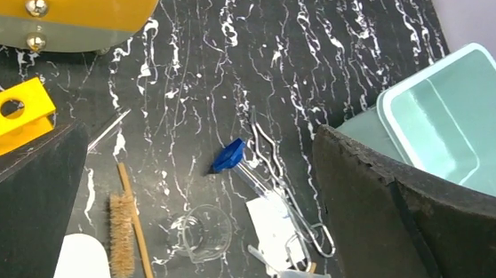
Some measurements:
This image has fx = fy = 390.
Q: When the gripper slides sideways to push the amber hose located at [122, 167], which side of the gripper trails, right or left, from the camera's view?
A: Right.
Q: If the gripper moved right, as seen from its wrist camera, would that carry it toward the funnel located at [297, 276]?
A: Yes.
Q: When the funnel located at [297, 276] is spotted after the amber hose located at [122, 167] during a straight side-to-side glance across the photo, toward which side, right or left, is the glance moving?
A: Right.
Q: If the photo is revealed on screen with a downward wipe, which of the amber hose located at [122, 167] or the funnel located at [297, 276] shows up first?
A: The amber hose.
